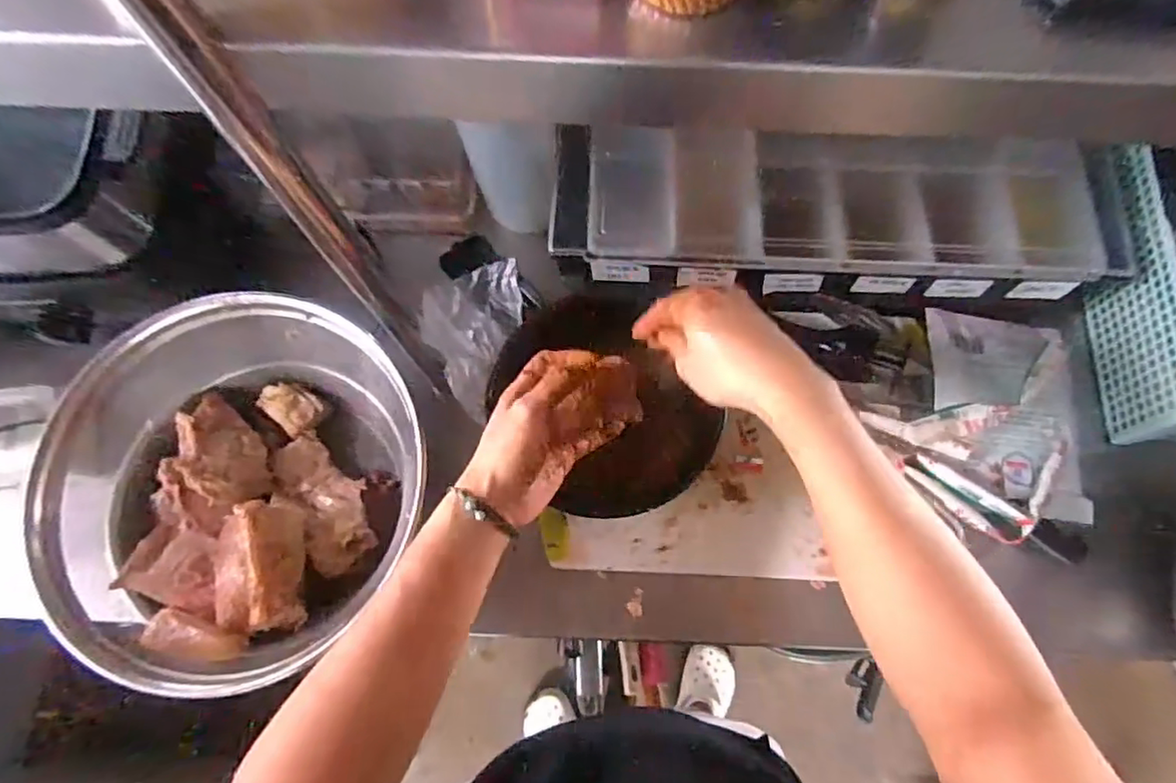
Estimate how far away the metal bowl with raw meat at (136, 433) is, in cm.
45.9
